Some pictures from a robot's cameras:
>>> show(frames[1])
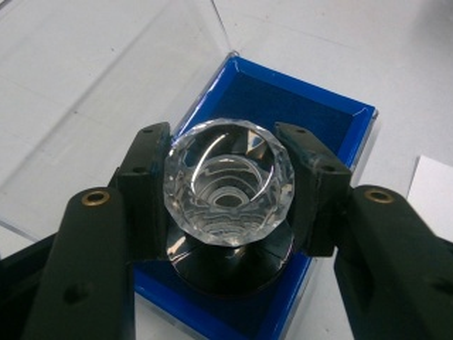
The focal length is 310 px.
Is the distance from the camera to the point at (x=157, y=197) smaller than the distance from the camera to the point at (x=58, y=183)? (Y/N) Y
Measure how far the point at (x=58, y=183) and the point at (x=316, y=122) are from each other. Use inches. ~5.5 inches
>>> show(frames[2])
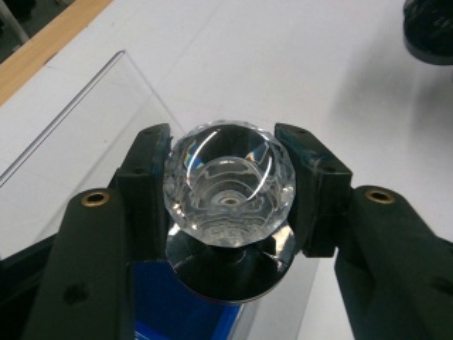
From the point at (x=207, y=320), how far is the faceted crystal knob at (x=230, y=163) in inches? ~4.3 inches
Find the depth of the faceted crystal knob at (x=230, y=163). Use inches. ~4.0 inches
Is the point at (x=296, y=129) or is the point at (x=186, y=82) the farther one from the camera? The point at (x=186, y=82)
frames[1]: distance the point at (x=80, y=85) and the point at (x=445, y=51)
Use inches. ~9.1 inches
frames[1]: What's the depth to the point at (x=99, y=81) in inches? ~7.5 inches
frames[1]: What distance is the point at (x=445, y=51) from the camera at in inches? ~7.8 inches
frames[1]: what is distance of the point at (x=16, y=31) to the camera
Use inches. ~8.3 inches
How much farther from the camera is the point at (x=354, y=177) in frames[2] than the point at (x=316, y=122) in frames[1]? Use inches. 2.7 inches
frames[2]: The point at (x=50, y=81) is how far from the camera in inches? ~12.6 inches
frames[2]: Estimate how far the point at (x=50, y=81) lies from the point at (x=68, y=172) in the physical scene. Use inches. ~8.3 inches
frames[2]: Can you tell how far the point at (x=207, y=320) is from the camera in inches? ~6.6 inches
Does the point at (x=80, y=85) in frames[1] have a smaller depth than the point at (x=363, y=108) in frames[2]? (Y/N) Y
